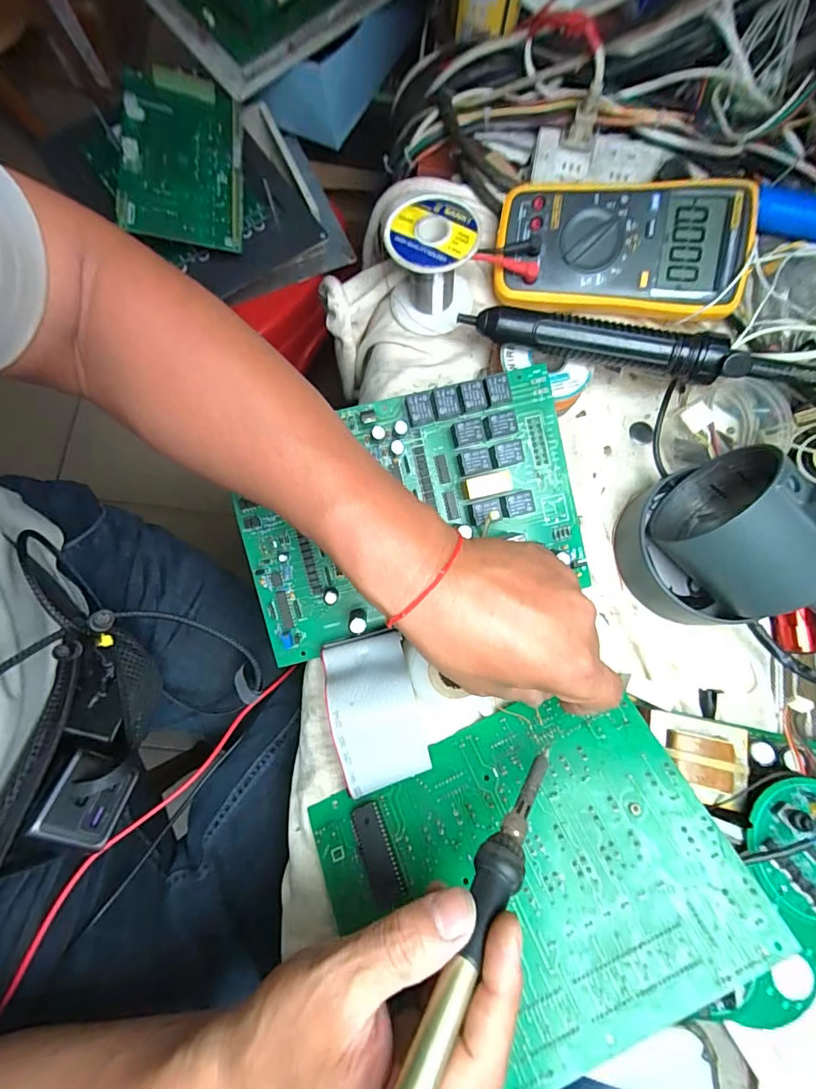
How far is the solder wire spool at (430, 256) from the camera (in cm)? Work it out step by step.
Endpoints: (430, 194), (430, 336)
Actual span ≈ 10.5 cm
Span in the image = 336 - 194 = 142 px
Focal length ≈ 450 px
Depth = focal length * actual span / span in the image = 450 * 10.5 / 142 = 33.3 cm
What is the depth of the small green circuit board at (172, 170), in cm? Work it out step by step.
Endpoints: (176, 69), (176, 243)
Actual span ≈ 19.1 cm
Span in the image = 243 - 69 = 174 px
Depth = focal length * actual span / span in the image = 450 * 19.1 / 174 = 49.4 cm
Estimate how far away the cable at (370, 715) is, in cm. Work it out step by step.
Endpoints: (351, 641), (391, 785)
Actual span ≈ 9.2 cm
Span in the image = sqrt((391 - 351)^2 + (785 - 641)^2) = 149 px
Depth = focal length * actual span / span in the image = 450 * 9.2 / 149 = 27.8 cm
